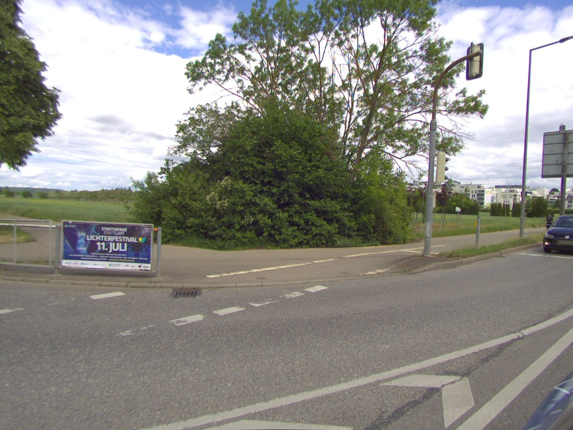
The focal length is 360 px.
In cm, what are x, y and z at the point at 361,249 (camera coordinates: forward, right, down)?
(1328, 279, 123)

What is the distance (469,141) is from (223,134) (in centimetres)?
1192

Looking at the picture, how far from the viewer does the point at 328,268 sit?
344 inches

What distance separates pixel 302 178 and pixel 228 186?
2860mm

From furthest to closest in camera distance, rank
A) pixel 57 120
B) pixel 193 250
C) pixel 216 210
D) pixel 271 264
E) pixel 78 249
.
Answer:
pixel 57 120, pixel 216 210, pixel 193 250, pixel 271 264, pixel 78 249

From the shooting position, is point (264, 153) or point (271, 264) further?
point (264, 153)

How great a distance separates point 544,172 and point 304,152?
81.5ft

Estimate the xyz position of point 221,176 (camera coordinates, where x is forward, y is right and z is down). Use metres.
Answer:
(14.84, -2.73, -1.56)

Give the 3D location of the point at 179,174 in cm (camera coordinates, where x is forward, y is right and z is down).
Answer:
(1386, -419, -153)

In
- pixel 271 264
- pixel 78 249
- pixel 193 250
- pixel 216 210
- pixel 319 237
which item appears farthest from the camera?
pixel 319 237

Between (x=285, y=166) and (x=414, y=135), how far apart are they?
1074cm

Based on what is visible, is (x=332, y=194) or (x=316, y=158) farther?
(x=332, y=194)

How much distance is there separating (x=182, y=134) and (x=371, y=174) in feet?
28.3

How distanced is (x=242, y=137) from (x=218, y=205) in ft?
8.68

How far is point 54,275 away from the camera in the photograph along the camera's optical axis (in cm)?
688

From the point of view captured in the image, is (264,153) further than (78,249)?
Yes

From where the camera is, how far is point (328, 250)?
41.8 ft

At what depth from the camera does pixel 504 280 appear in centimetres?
780

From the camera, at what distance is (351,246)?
14.7 metres

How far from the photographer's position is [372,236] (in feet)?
55.6

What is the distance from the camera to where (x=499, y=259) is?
36.3 ft

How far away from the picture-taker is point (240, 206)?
12835 millimetres

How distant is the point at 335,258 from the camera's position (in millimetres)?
10598
